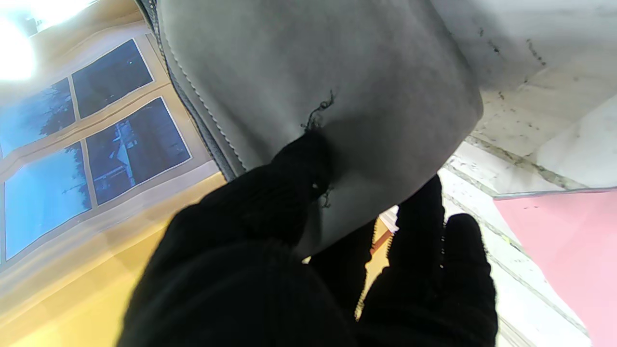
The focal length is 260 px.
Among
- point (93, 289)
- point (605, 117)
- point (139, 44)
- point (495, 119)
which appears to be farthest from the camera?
point (139, 44)

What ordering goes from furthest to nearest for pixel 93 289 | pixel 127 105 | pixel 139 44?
1. pixel 139 44
2. pixel 127 105
3. pixel 93 289

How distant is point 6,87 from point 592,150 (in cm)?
122.8

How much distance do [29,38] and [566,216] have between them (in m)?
1.375

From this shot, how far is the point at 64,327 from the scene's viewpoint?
0.449 m

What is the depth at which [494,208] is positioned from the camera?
210mm

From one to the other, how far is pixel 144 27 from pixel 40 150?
47.0cm

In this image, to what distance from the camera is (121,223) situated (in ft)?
1.728

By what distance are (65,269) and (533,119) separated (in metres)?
0.711

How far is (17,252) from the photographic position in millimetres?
519

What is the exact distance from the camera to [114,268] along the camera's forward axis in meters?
0.486

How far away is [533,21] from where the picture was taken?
115mm

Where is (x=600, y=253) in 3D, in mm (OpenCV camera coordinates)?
(167, 44, 145)

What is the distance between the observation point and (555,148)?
0.138 metres

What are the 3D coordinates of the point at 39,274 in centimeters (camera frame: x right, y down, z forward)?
(-51.2, 18.8, 49.5)

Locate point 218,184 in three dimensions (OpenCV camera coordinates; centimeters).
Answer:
(-18.6, 1.8, 55.5)

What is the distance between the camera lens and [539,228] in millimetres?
174

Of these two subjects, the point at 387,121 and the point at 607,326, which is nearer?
the point at 387,121

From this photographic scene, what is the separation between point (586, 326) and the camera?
0.188m

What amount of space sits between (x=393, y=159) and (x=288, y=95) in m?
0.068

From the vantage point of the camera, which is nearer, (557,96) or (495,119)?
(557,96)

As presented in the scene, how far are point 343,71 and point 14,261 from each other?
74.1cm
